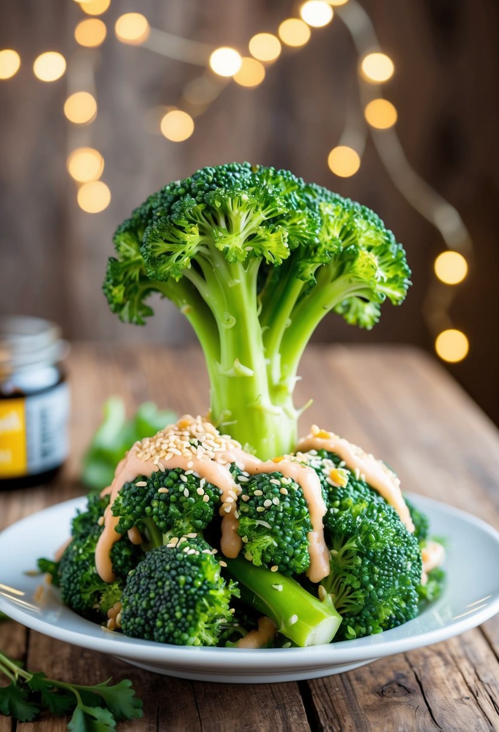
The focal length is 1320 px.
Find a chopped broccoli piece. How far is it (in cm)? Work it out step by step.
Position in the image: (177, 596)
Edge pixels: (121, 619), (223, 578)
Apparent size = sqrt((223 - 121)**2 + (619 - 578)**2) = 110 px
True size ~ 4.3 cm
Distance = focal length * true size / apparent size = 1320 * 4.3 / 110 = 51.6 cm
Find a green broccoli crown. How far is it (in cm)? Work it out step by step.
Position in the image: (366, 554)
Edge pixels: (336, 454), (389, 629)
Apparent size = sqrt((389 - 336)**2 + (629 - 454)**2) = 183 px
True size ~ 7.6 cm
Distance = focal length * true size / apparent size = 1320 * 7.6 / 183 = 54.8 cm
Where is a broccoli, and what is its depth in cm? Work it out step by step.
Position in the image: (255, 281)
Edge pixels: (128, 220), (369, 327)
Apparent size = sqrt((369 - 128)**2 + (327 - 220)**2) = 264 px
True size ~ 11.7 cm
Distance = focal length * true size / apparent size = 1320 * 11.7 / 264 = 58.5 cm
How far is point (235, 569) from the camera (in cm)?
54.7
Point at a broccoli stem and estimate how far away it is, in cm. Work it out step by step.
Position in the image: (287, 604)
Edge pixels: (225, 560), (333, 636)
Apparent size = sqrt((333 - 225)**2 + (636 - 560)**2) = 132 px
True size ~ 5.4 cm
Distance = focal length * true size / apparent size = 1320 * 5.4 / 132 = 54.0 cm
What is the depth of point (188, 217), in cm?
54.9
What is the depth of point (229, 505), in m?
0.548
